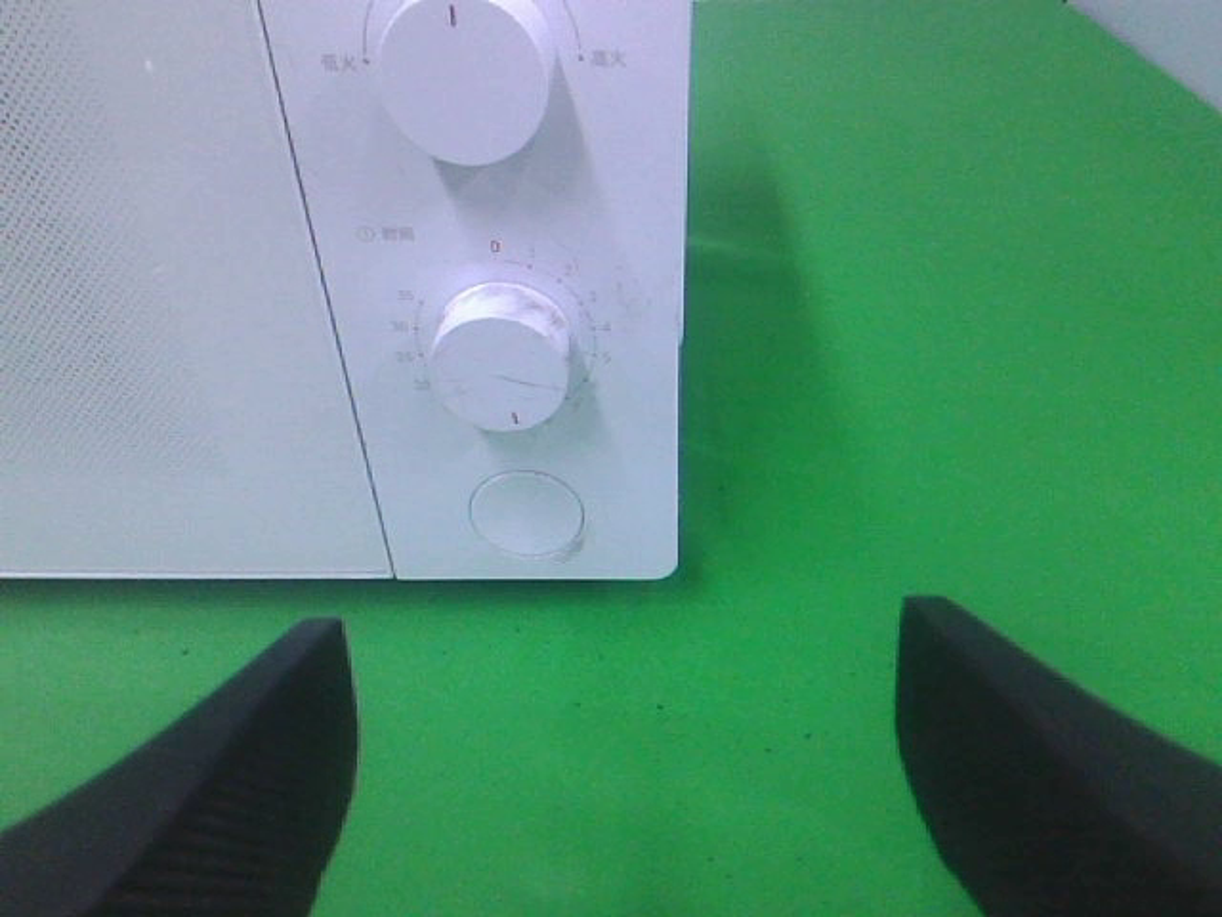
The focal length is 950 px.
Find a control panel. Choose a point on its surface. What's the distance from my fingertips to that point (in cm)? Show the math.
Where the fingertips would meet: pixel (613, 670), depth ≈ 12.0 cm
Control panel: pixel (638, 432), depth ≈ 27.4 cm
Ahead = object depth − fingertip depth = 27.4 − 12.0 = 15.4 cm
Right of the fingertips ≈ 0.7 cm
Down from the fingertips ≈ -2.8 cm
Distance = √(ahead² + right² + down²) = √(15.4² + 0.7² + (-2.8)²) = 15.7 cm
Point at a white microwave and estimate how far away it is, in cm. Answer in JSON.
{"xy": [172, 289], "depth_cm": 25.3}
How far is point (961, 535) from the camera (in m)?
0.35
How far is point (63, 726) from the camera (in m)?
0.29
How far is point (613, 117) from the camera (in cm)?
22.1
